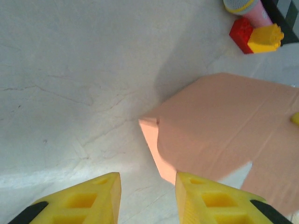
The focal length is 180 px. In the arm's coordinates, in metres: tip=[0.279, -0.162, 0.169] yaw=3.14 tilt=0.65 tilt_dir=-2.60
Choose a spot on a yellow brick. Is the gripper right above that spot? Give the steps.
Yellow brick: pixel (266, 37)
Going straight down, the gripper lands at: (78, 128)
Gap right in the image ≈ 0.297 m
Gap up in the image ≈ 0.129 m
Image right, in the arm's axes = (cos(yaw), sin(yaw)) = (cos(3.14), sin(3.14)) = (-1.000, 0.002)
Image up, in the arm's axes = (-sin(yaw), cos(yaw)) = (-0.002, -1.000)
Move = gap right × image right + gap up × image up = 0.297 × (-1.000, 0.002) + 0.129 × (-0.002, -1.000) = (-0.297, -0.128) m
Target = tip + move = (0.279, -0.162) + (-0.297, -0.128) = (-0.018, -0.290) m
Length of the move = √((-0.297)² + (-0.128)²) = 0.323 m
Lined up (within 0.02 m)? 0.323 ≥ 0.02, so no
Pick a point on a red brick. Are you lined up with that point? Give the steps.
Red brick: pixel (239, 34)
Going straight down, the gripper lands at: (78, 128)
Gap right in the image ≈ 0.272 m
Gap up in the image ≈ 0.138 m
Image right, in the arm's axes = (cos(yaw), sin(yaw)) = (cos(3.14), sin(3.14)) = (-1.000, 0.002)
Image up, in the arm's axes = (-sin(yaw), cos(yaw)) = (-0.002, -1.000)
Move = gap right × image right + gap up × image up = 0.272 × (-1.000, 0.002) + 0.138 × (-0.002, -1.000) = (-0.272, -0.137) m
Target = tip + move = (0.279, -0.162) + (-0.272, -0.137) = (0.007, -0.299) m
Length of the move = √((-0.272)² + (-0.137)²) = 0.305 m
Lined up (within 0.02 m)? 0.305 ≥ 0.02, so no
